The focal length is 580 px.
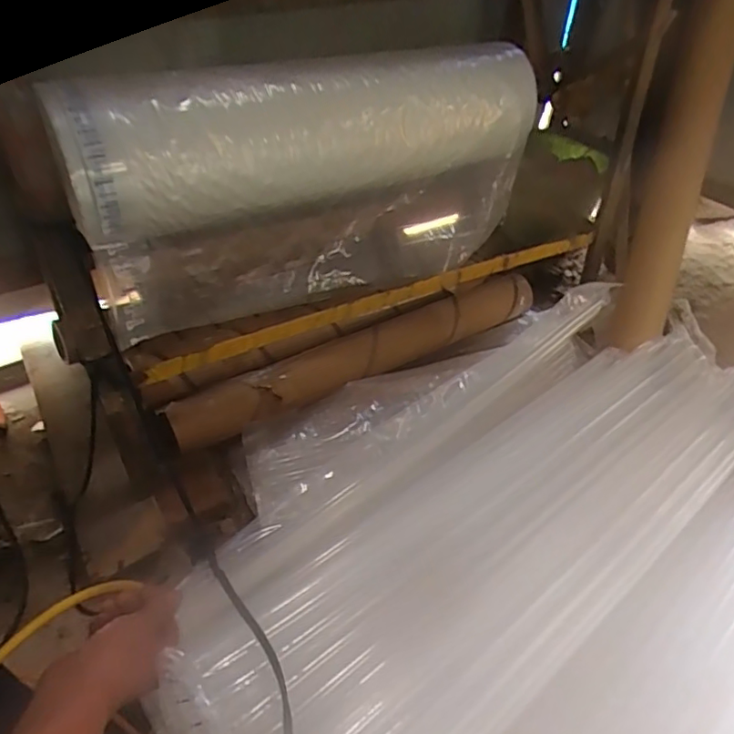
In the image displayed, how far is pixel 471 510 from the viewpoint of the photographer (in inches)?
21.66

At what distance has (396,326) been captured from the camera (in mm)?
1188

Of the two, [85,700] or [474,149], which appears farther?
[474,149]

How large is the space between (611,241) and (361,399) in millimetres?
672

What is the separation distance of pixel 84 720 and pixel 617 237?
1.272m

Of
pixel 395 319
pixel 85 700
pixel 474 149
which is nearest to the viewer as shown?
pixel 85 700

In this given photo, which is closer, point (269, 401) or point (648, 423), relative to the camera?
point (648, 423)

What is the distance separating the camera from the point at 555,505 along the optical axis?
60.2 centimetres

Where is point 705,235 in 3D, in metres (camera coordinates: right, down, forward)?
(0.831, -0.323, 1.415)

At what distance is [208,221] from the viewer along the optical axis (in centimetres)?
85.0

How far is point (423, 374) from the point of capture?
44.96 inches

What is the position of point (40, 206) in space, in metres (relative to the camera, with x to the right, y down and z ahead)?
(-0.361, -0.178, 0.637)

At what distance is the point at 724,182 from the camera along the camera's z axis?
1231 millimetres

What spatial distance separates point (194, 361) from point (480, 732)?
572 mm

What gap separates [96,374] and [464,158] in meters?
0.736

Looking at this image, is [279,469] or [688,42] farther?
[688,42]

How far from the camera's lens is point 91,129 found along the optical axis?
71.5 cm

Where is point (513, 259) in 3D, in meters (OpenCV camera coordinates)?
(0.273, -0.201, 1.075)

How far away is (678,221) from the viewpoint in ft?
3.695

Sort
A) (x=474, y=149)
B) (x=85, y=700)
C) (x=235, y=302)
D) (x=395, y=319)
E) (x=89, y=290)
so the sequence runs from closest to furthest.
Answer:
(x=85, y=700) < (x=89, y=290) < (x=235, y=302) < (x=474, y=149) < (x=395, y=319)

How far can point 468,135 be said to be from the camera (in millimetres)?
1034

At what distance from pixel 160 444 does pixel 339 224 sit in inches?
19.95

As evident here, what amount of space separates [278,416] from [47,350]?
481mm
